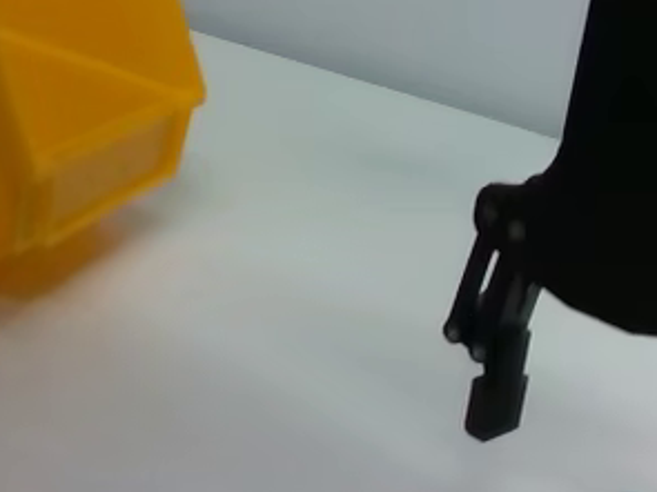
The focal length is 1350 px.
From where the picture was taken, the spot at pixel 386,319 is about 551 millimetres away.
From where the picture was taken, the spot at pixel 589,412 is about 522 millimetres away.
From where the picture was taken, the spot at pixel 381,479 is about 440 millimetres away.
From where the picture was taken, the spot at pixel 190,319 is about 507 millimetres away.
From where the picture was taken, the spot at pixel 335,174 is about 700 millimetres away.
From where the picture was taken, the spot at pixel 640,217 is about 339 millimetres away.
